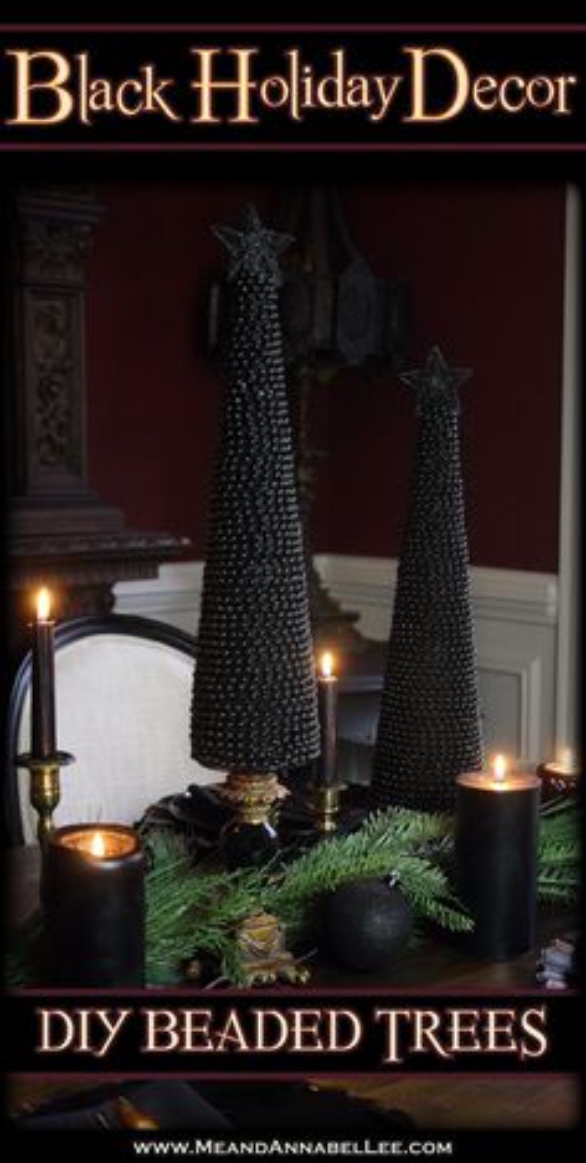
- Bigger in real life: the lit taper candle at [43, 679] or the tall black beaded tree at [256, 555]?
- the tall black beaded tree
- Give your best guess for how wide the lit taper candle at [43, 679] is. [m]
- 0.02 m
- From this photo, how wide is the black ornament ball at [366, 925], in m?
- 0.09 m
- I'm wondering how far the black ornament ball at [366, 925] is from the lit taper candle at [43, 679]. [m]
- 0.40 m
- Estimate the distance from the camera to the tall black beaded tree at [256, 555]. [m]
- 1.93 m
